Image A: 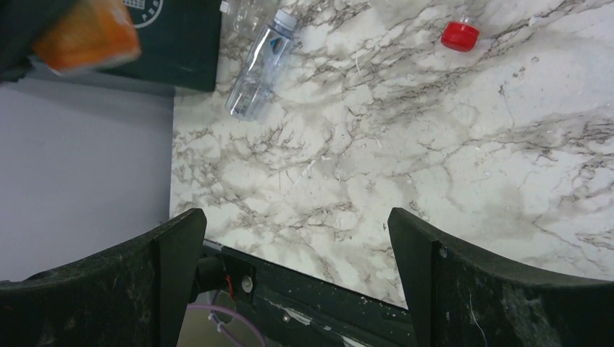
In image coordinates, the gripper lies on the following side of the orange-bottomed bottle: right.
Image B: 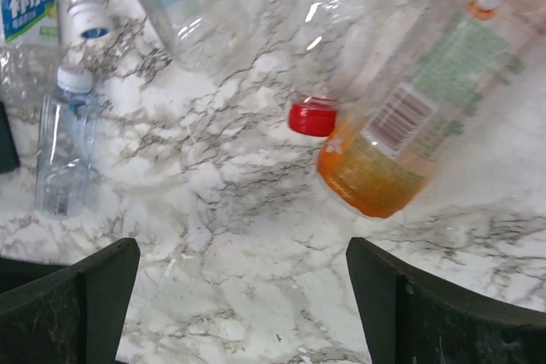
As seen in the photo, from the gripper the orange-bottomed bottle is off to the right.
